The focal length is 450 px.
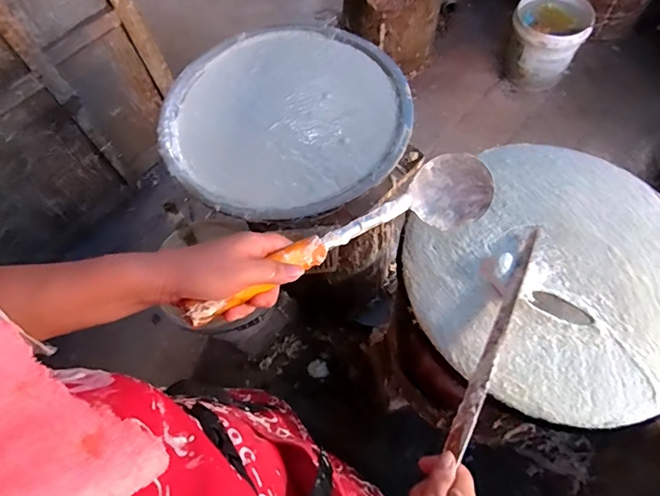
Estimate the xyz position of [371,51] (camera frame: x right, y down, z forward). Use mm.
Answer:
(93, -443, 1011)

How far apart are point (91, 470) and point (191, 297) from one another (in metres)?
0.190

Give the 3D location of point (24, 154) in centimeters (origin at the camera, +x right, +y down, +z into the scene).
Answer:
(-90.0, -27.4, 132.1)

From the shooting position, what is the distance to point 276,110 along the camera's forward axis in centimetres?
95.0

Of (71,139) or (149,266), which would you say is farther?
(71,139)

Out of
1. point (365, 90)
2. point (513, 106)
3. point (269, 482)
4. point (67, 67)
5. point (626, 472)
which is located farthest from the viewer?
point (513, 106)

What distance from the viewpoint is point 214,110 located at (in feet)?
3.199

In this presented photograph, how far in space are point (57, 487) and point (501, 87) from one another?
6.883 feet

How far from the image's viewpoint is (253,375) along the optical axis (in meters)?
1.412

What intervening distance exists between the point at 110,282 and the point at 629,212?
0.628m

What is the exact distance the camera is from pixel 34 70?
1232mm

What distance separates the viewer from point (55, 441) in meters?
0.190

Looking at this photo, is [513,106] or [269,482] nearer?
[269,482]

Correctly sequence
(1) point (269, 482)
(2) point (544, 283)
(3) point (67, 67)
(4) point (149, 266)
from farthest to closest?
(3) point (67, 67) → (2) point (544, 283) → (1) point (269, 482) → (4) point (149, 266)

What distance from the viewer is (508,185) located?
2.052 feet

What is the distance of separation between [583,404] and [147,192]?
5.367ft

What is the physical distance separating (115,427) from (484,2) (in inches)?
93.66

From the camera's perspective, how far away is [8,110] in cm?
123.3

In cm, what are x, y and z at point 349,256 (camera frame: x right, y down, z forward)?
(4.9, 2.1, 112.4)

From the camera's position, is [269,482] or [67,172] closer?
[269,482]

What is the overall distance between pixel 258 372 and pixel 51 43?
3.787 ft

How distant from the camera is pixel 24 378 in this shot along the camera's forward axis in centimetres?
21.9

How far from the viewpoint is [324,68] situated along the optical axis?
1003 mm
